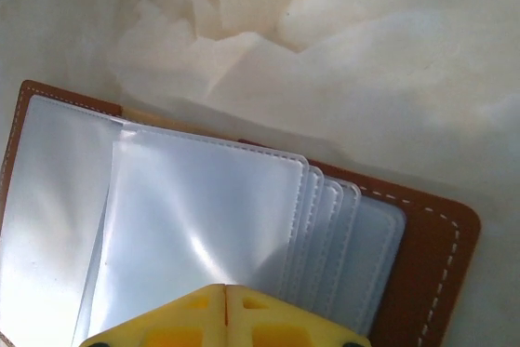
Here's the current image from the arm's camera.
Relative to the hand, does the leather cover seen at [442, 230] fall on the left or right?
Right
